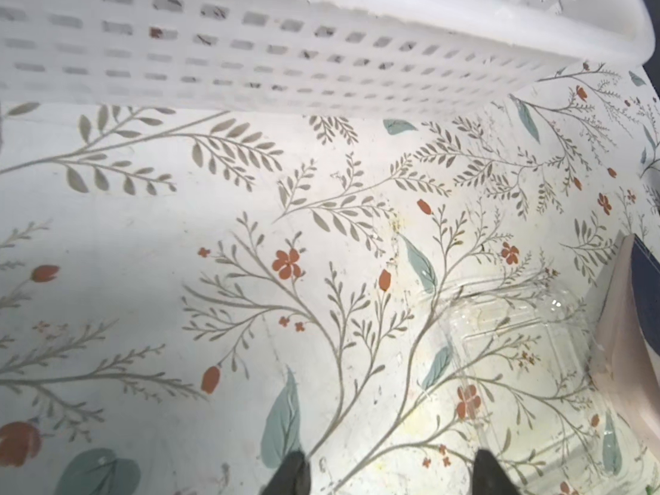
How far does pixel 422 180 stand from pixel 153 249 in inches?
5.41

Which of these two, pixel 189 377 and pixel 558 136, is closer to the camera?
pixel 189 377

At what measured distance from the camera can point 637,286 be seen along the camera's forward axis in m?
0.249

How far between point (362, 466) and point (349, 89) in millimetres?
145

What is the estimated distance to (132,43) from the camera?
0.418 feet

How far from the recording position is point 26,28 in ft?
0.388

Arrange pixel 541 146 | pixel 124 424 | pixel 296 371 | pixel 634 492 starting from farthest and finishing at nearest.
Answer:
pixel 541 146
pixel 634 492
pixel 296 371
pixel 124 424

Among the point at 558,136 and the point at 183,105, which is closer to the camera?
the point at 183,105

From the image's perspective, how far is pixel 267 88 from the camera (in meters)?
0.163

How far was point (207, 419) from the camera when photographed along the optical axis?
5.77 inches

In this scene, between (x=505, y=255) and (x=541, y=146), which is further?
(x=541, y=146)

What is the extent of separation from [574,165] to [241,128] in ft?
0.826

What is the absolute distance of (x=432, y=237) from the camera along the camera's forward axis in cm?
21.1

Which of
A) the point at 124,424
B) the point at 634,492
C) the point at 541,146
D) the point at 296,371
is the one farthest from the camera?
the point at 541,146

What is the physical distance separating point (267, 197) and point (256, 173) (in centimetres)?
1.1

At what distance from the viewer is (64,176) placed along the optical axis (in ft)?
0.507

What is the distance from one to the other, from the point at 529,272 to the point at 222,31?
0.202 metres

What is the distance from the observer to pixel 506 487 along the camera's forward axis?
76 mm

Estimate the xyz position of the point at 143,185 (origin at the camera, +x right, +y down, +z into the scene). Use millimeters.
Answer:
(-69, -22, 164)

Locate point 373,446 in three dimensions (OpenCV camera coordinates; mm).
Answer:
(19, 76, 164)

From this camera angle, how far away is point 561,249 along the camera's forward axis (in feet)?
0.825

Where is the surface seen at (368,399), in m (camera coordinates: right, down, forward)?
(0.017, 0.060, 0.170)
